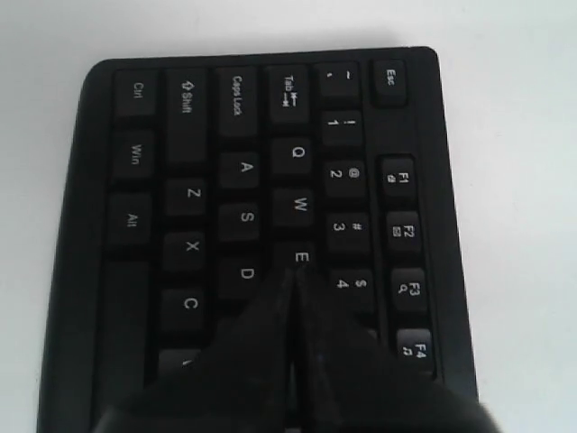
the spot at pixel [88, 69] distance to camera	0.190 metres
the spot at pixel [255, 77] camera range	0.167 metres
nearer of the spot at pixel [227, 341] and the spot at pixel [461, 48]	the spot at pixel [227, 341]
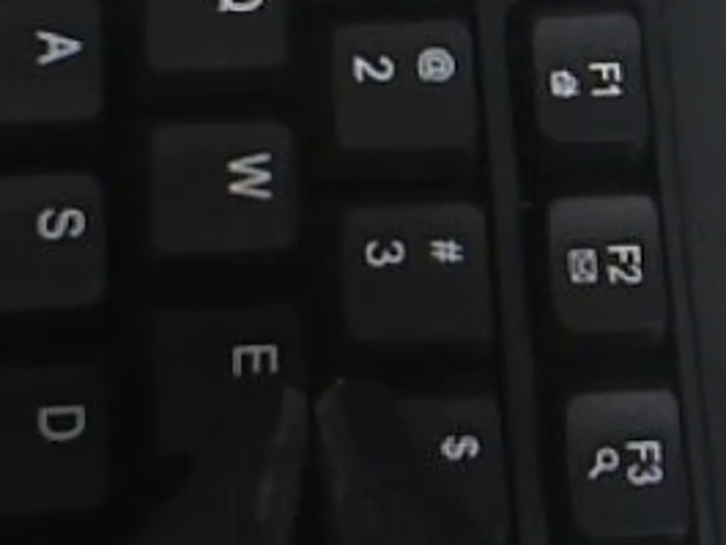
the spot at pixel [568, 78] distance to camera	0.138 metres
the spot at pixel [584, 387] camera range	0.135 metres
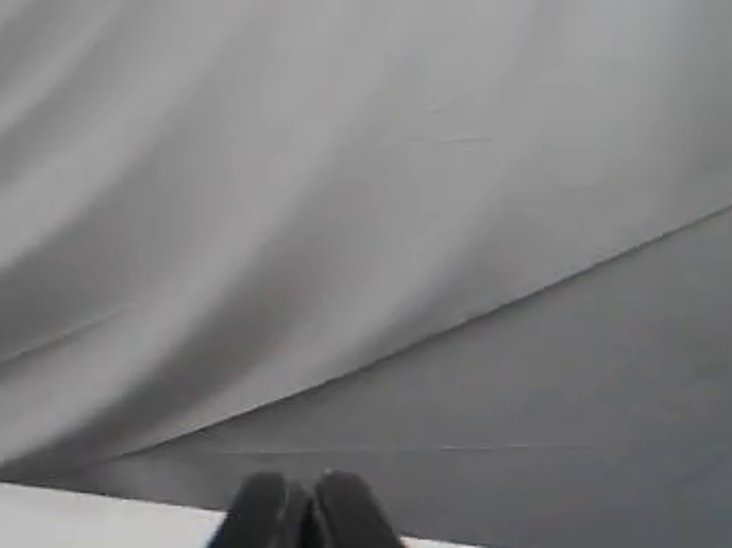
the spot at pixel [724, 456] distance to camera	1.139 metres
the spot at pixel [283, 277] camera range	1.268 metres
